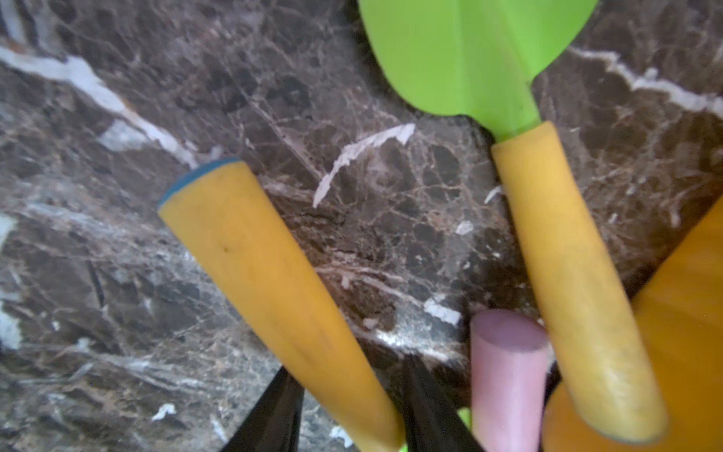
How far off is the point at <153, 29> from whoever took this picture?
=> roughly 7.0cm
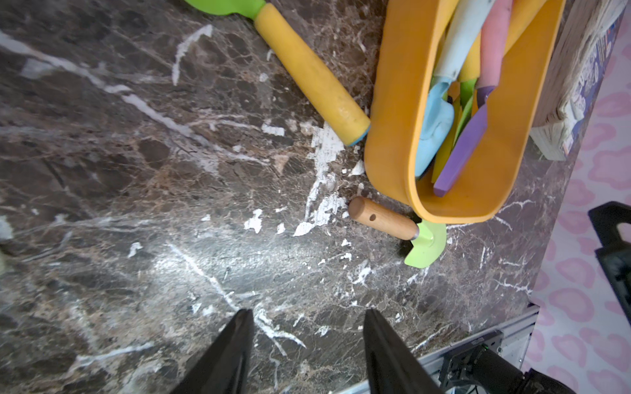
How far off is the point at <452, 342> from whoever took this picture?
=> roughly 38.9cm
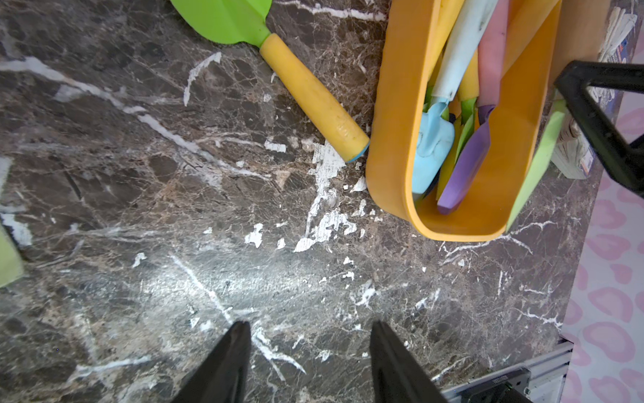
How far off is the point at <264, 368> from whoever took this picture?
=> roughly 22.1cm
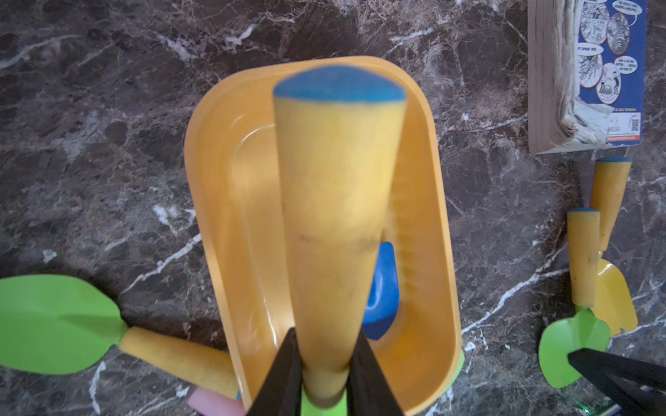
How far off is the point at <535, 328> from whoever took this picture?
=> roughly 28.7cm
